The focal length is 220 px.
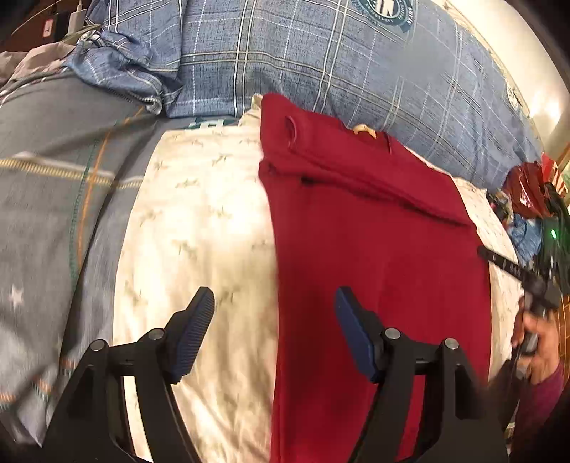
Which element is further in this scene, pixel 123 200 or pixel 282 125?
pixel 282 125

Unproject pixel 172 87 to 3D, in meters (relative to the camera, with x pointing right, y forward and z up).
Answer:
(-0.166, 0.274, 0.238)

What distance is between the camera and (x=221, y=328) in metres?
0.14

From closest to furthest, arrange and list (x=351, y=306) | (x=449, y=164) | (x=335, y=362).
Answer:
(x=351, y=306) → (x=335, y=362) → (x=449, y=164)

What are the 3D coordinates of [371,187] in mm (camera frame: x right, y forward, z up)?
(110, 227, 51)

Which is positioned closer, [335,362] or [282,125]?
[335,362]

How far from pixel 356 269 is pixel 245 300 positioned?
0.312 ft

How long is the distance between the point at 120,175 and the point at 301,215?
0.21 m

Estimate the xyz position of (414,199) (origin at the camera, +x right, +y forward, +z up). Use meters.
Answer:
(0.182, 0.241, 0.044)

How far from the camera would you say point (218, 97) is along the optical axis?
31.4cm

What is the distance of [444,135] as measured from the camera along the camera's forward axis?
364 millimetres

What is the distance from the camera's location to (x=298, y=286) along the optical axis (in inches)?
6.28

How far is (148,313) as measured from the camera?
0.13m

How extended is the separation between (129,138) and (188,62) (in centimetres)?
16.6

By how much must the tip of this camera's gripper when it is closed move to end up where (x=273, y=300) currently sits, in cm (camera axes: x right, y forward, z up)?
(0.0, 2.3, -1.4)

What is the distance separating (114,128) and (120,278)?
0.602 feet

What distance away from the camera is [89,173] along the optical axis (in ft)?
0.52

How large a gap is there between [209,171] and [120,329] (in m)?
0.17

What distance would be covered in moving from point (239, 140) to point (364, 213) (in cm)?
17.5

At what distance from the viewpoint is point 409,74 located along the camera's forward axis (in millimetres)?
289

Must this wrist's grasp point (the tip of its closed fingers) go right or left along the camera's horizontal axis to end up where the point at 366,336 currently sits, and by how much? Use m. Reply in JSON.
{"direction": "right", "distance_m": 0.036}

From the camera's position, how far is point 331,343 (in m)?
0.14

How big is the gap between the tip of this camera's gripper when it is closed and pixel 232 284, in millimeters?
40

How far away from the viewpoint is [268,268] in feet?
0.55

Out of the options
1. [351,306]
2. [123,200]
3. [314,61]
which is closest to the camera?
[351,306]

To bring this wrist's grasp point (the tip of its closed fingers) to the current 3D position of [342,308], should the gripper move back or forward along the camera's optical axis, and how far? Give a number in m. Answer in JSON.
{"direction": "back", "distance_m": 0.028}

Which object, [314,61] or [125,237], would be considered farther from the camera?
[314,61]
